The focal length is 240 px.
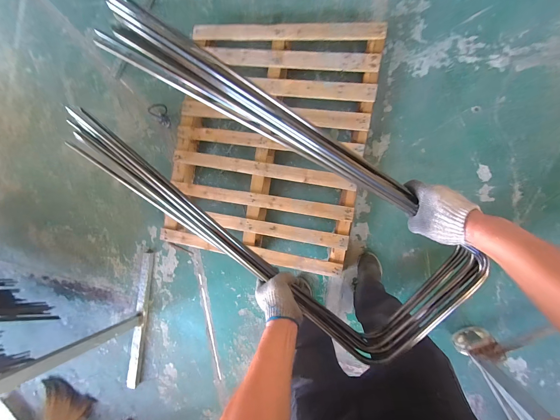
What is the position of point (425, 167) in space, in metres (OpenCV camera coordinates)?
(0.706, -0.207, 1.191)

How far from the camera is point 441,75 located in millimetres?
1175

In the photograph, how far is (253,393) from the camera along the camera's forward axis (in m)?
0.372

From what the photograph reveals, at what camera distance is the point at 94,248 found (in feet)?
4.960

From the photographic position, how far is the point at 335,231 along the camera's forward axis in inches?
46.25

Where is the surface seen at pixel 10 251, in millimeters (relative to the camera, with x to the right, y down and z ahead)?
(-1701, 263, 1546)

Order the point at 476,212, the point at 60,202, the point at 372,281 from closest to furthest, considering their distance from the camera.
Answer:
1. the point at 476,212
2. the point at 372,281
3. the point at 60,202

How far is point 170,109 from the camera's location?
1433 millimetres

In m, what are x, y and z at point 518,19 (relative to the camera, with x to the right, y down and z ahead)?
(1.087, -0.871, 1.117)

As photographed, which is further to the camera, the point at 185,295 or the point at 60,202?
the point at 60,202

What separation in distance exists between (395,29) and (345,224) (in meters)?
0.969

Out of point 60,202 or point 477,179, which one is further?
point 60,202

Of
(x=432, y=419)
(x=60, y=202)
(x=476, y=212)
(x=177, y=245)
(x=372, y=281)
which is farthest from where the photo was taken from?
(x=60, y=202)

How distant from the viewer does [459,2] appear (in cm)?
117.6

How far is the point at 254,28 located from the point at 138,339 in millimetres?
1818

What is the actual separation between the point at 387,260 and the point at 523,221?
1.974 ft

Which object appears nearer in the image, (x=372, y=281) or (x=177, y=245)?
(x=372, y=281)

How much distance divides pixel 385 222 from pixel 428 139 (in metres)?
0.444

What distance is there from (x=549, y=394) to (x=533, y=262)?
1.273 m

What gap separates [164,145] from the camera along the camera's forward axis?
150.4 centimetres

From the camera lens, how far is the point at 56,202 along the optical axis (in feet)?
5.222

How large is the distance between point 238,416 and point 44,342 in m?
1.775

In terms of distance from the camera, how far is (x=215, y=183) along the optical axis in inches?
55.16
